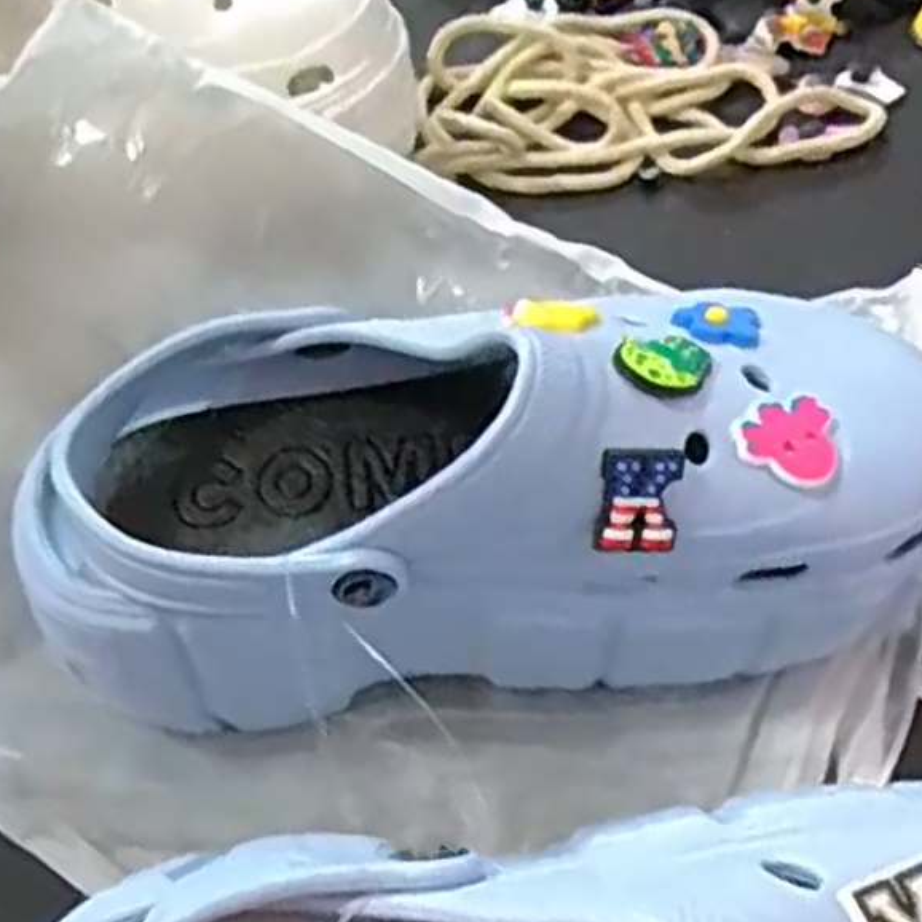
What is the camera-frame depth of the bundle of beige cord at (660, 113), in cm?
52.8
